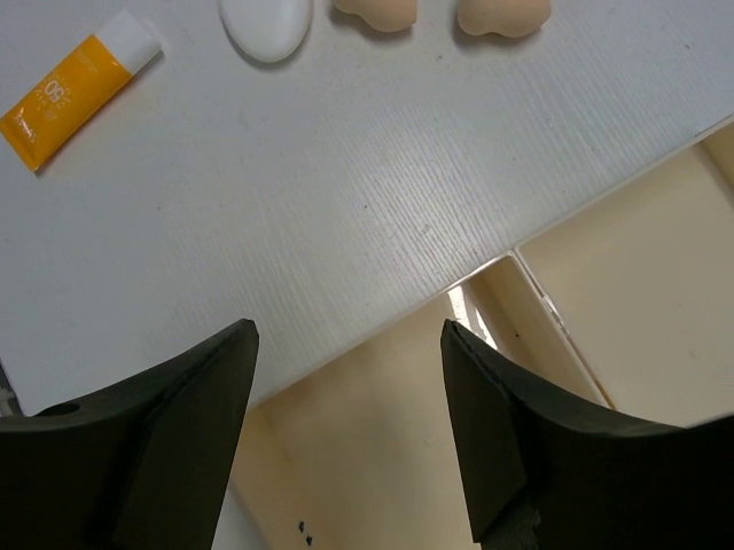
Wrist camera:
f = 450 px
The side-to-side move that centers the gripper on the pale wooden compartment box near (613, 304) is 154 mm right.
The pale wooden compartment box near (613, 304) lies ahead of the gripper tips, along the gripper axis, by 79 mm.
